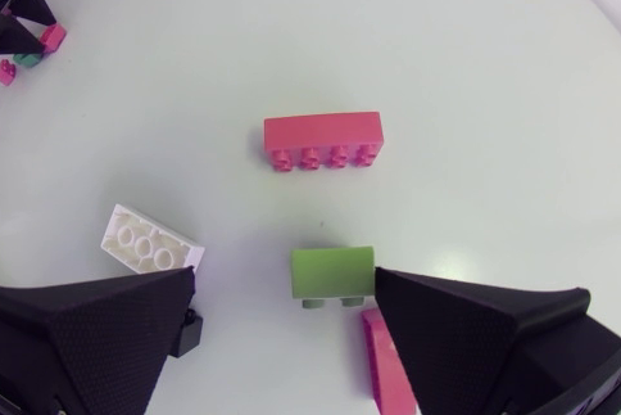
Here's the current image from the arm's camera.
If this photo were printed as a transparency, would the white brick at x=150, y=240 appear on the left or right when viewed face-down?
Right
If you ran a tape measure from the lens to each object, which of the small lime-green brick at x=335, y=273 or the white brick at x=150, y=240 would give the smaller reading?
The small lime-green brick
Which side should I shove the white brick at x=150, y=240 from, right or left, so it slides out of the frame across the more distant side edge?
Left
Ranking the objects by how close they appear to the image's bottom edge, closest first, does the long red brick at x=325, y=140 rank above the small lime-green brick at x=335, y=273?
No
